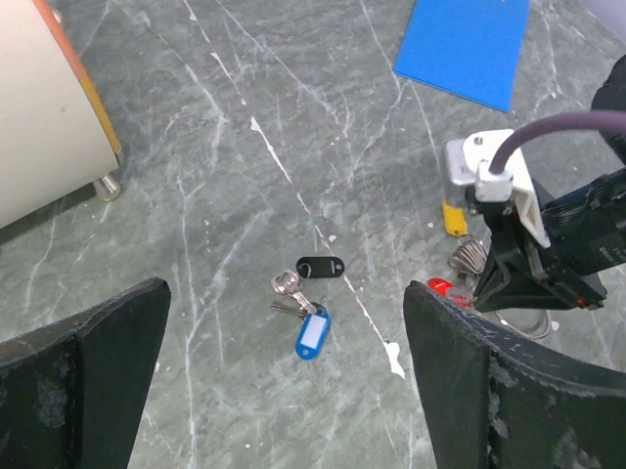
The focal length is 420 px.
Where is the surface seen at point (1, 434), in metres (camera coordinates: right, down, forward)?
(-0.050, 0.032, 0.066)

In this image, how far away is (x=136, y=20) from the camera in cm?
53.3

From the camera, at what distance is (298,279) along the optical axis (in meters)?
0.409

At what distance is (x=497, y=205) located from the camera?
0.255 meters

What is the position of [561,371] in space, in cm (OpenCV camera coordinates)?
(4.2, 2.3, 7.2)

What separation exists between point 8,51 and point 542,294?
1.281 ft

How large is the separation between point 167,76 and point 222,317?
30.2cm

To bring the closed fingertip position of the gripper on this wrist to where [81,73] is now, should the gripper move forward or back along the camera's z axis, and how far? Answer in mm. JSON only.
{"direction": "forward", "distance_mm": 117}

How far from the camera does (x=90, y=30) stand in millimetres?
514

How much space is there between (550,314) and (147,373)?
1.413 ft

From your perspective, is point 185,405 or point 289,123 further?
point 289,123

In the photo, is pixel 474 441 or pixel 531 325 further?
pixel 531 325

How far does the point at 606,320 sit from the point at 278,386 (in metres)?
0.349

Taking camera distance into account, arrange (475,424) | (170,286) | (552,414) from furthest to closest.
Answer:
(170,286), (475,424), (552,414)

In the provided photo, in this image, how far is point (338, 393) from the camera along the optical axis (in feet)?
1.223

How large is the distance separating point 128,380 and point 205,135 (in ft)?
1.290

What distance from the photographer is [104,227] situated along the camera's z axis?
40.6 cm

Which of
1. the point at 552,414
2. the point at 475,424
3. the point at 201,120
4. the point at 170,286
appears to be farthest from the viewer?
the point at 201,120

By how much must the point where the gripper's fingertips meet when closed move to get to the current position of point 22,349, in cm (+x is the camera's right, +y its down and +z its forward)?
(-4.8, 0.5, -6.6)

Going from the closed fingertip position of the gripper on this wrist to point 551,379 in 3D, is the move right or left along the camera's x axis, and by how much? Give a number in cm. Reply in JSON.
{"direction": "right", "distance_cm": 4.8}

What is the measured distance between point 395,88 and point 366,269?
258 millimetres

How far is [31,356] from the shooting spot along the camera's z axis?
0.256 feet

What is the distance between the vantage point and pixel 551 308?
0.341m

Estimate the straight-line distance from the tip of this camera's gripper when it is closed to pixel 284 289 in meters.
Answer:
0.258

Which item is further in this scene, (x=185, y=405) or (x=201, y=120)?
(x=201, y=120)

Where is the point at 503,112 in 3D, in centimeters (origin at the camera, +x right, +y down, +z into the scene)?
(24.8, -15.9, 55.7)

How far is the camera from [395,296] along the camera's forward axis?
42.1 cm
